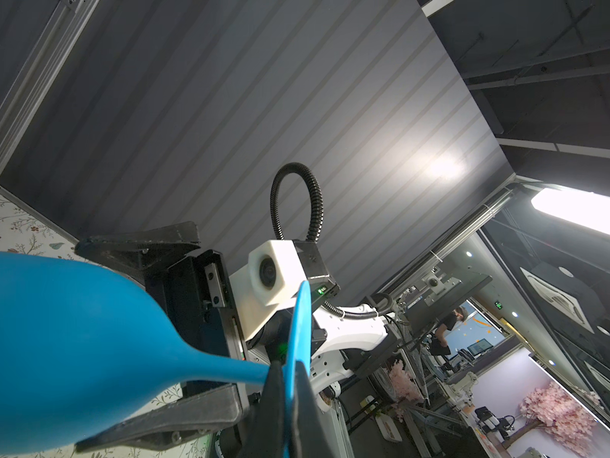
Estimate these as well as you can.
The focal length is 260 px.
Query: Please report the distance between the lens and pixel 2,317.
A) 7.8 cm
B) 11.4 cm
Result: A
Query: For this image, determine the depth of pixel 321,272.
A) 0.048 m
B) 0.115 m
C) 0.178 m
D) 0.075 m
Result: C
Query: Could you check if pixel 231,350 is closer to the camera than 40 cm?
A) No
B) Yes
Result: B
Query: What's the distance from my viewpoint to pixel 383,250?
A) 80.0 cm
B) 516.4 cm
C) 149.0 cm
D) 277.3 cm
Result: A
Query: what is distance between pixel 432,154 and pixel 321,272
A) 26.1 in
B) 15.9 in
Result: A
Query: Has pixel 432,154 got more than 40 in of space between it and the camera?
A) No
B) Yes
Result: A
